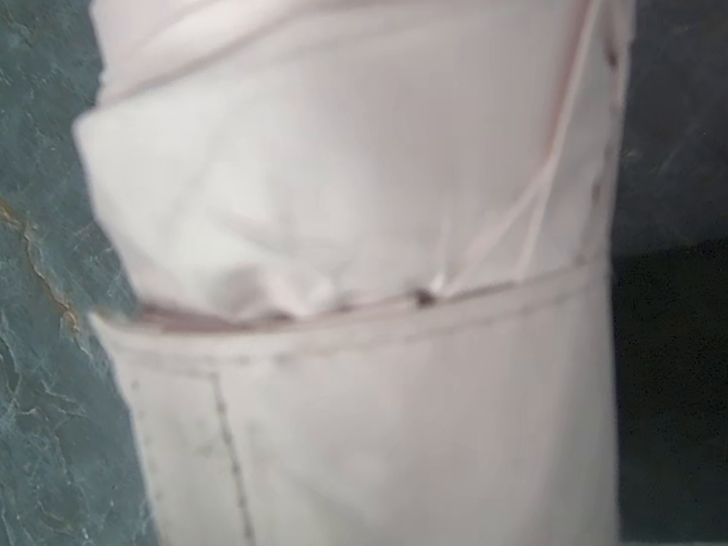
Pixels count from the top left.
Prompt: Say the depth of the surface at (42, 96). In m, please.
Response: 0.195 m

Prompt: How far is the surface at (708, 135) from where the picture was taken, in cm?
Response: 14.6 cm

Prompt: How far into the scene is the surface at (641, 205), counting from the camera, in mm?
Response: 153 mm

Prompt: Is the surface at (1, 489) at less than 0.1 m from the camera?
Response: nope

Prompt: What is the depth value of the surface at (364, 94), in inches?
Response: 1.7 in

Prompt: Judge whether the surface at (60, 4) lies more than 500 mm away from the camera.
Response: nope

